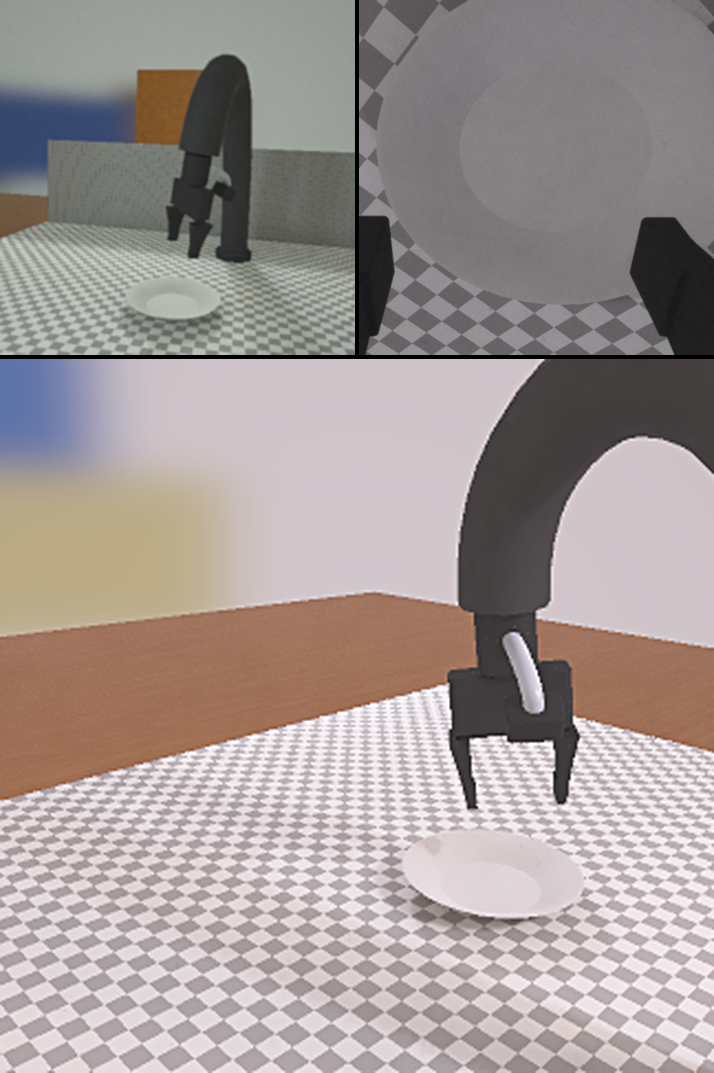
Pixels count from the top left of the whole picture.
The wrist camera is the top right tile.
Compare the depth of pixel (710, 32) and pixel (469, 100); which is closer to the camera?
pixel (710, 32)
closer one? the plate @ (562, 141) / pixel (431, 322)
plate @ (562, 141)
closer one? pixel (435, 54) / pixel (488, 347)
pixel (435, 54)
how far apart pixel (587, 275) and pixel (435, 54)
Give it in cm. Leave out the unit.
13.3
So how far away from us is pixel (587, 275) in this picture? Give it in cm. Leave out the unit.
22.1
Give me the range from the camera to pixel (476, 58). Give it in cm. Leave out the unit.
16.9
Could you work out the distance between pixel (710, 32) and the plate @ (562, 141)? Give it in cm. Leave out the unit.
7.2
